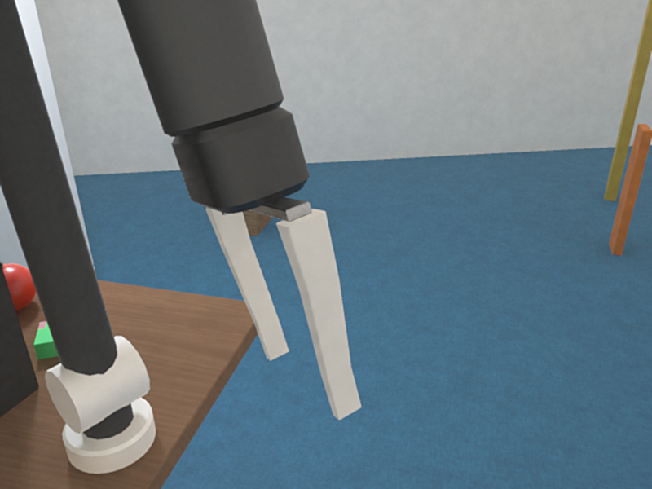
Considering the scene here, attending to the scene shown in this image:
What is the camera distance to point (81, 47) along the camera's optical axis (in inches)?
128.74

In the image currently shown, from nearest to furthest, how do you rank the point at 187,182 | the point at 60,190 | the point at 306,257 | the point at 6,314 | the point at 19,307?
the point at 306,257
the point at 187,182
the point at 60,190
the point at 6,314
the point at 19,307

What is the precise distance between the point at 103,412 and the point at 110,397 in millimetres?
19

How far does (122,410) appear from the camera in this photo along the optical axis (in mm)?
668

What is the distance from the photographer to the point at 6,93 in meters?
0.519

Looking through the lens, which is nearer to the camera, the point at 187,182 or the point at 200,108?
the point at 200,108

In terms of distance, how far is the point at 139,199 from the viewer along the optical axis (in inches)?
127.54

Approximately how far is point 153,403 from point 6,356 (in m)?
0.196

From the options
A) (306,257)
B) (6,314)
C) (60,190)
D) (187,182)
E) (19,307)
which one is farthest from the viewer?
(19,307)

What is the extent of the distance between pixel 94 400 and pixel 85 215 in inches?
104.36

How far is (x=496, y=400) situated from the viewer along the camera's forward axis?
176.8cm

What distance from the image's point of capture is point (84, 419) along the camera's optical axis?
2.029 ft

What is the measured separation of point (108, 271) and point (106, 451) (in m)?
1.988

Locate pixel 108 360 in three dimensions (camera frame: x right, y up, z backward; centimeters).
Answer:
(-24.2, -12.9, -63.8)

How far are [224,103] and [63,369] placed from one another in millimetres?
466

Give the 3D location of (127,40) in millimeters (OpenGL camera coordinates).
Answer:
(-1137, 1170, -3283)

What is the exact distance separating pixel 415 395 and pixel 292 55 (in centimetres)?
235.0

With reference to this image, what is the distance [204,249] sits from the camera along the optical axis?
2682mm

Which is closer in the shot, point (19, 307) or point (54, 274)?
point (54, 274)

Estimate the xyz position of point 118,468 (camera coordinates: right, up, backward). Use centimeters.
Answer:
(-24.0, -25.9, -66.4)

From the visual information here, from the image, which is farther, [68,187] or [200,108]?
[68,187]

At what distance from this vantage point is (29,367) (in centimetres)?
77.5

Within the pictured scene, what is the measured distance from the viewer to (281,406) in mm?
1756
